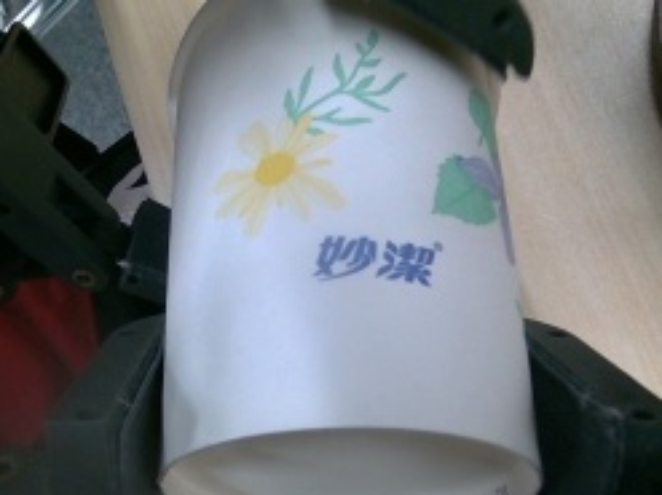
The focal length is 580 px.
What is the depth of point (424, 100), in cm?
7.4
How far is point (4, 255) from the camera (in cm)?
12.8
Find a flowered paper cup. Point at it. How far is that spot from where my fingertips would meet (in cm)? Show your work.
Where the fingertips would meet: pixel (329, 354), depth ~ 11.2 cm
Flowered paper cup: pixel (349, 394), depth ~ 6.0 cm
Forward = object depth - fingertip depth = 6.0 - 11.2 = -5.2 cm
Right of the fingertips ~ -0.2 cm
Down from the fingertips ~ 0.1 cm
Distance = sqrt(forward**2 + right**2 + down**2) = sqrt((-5.2)**2 + (-0.2)**2 + 0.1**2) = 5.2 cm
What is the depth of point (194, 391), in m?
0.069
